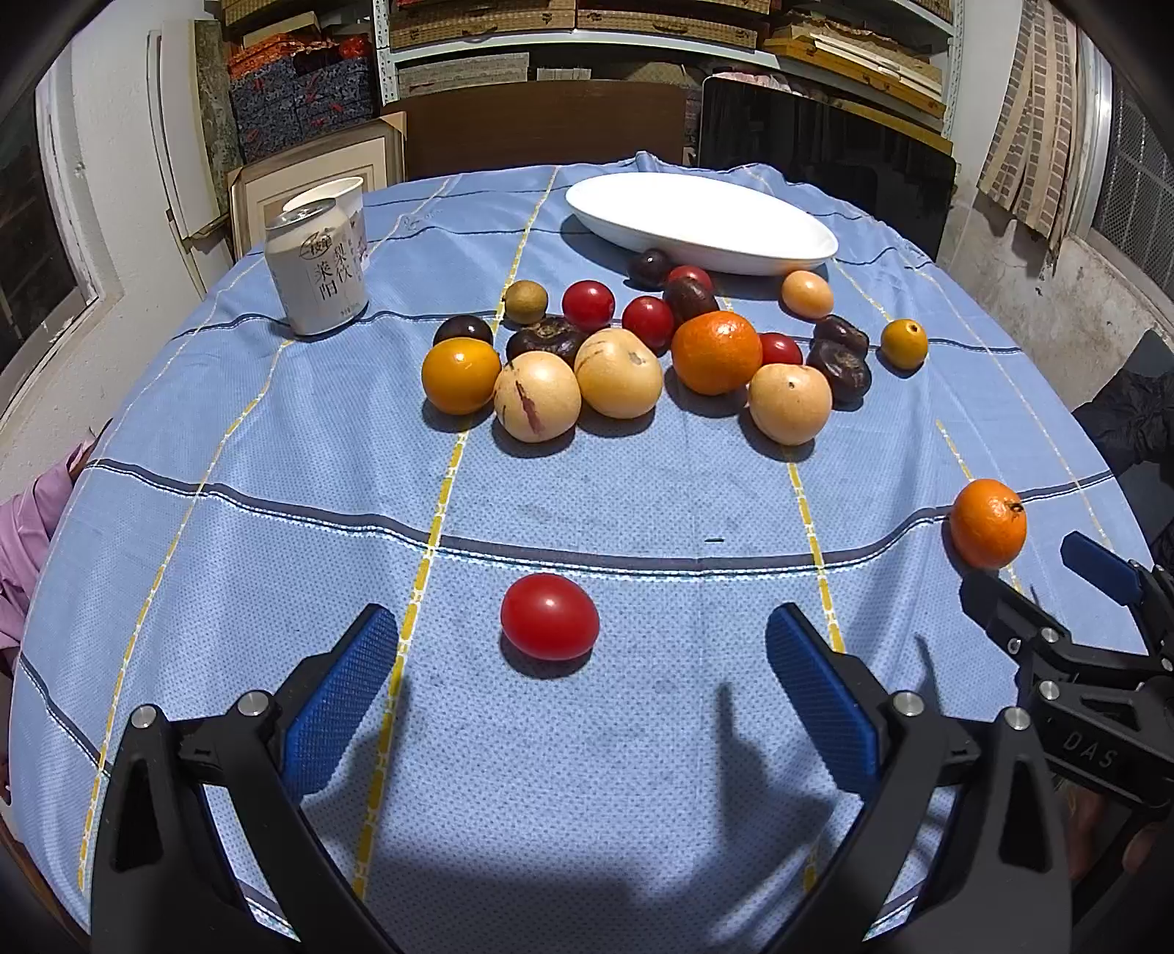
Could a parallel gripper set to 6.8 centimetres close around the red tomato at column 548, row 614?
Yes.
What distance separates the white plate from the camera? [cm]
39.5
